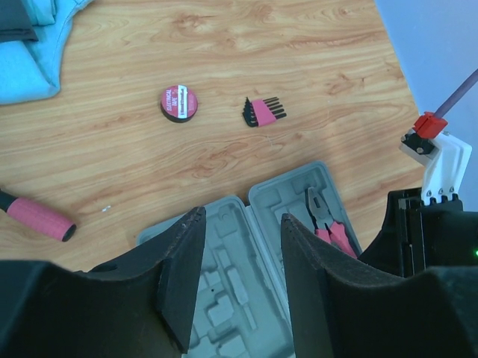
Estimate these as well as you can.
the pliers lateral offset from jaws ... right 107 mm
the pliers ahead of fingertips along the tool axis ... 110 mm
